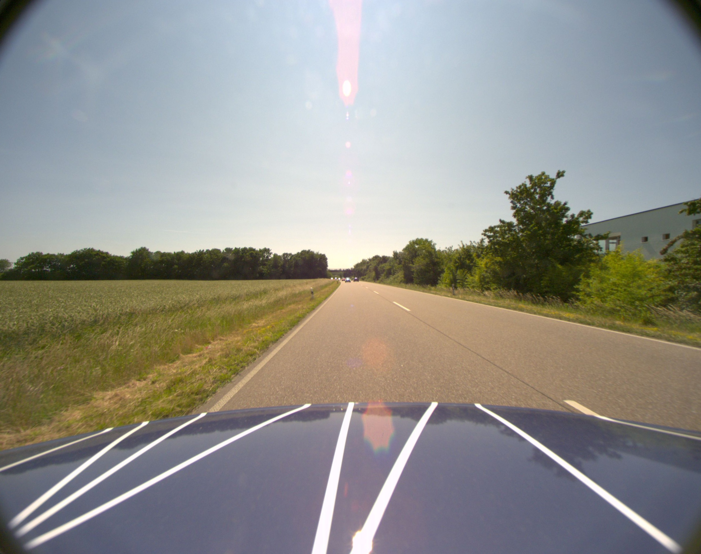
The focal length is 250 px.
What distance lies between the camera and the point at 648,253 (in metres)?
22.1

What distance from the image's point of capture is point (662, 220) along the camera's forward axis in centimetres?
2104

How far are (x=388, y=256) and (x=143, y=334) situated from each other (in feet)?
235

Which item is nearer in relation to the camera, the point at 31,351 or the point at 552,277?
the point at 31,351

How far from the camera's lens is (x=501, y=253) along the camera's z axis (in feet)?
55.6

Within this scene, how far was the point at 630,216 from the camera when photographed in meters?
23.5

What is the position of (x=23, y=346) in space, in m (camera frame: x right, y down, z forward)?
(-8.09, 1.65, 6.07)

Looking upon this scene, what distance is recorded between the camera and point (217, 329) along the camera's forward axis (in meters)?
8.74

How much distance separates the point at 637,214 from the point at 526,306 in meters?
21.7

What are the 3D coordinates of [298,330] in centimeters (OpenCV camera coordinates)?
(-171, 162, 790)

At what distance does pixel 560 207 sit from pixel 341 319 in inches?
602

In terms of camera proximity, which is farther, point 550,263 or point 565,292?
point 550,263

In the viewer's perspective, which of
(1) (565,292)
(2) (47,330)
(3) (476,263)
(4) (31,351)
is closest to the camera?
(4) (31,351)

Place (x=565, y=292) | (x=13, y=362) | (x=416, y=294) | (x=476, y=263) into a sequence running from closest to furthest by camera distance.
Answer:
(x=13, y=362)
(x=565, y=292)
(x=416, y=294)
(x=476, y=263)

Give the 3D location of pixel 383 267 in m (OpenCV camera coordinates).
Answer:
(9.16, -3.37, 70.17)

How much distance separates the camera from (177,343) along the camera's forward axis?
597cm

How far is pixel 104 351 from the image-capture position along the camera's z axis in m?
6.06

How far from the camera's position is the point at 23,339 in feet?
19.8

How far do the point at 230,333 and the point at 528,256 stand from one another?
664 inches

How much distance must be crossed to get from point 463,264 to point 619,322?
59.3 ft

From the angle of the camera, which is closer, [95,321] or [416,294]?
[95,321]

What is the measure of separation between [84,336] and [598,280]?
63.6 feet

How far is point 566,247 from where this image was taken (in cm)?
1594
